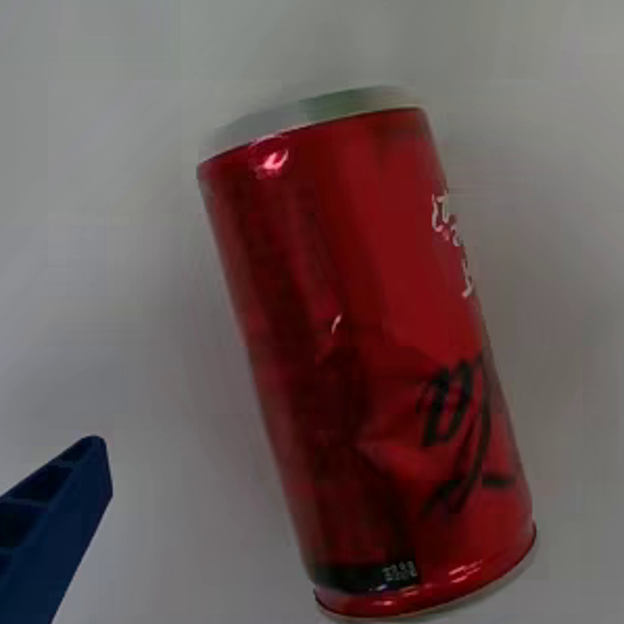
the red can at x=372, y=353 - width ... 2 in.
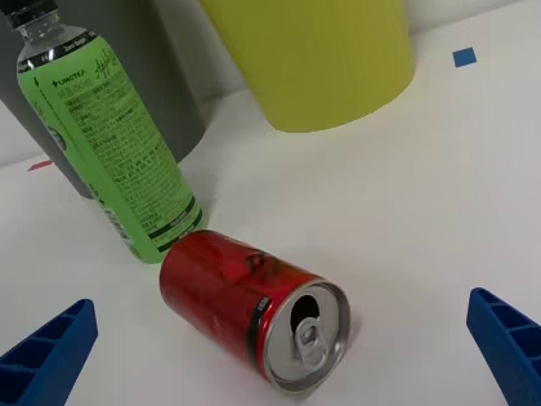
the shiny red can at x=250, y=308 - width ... 2 in.
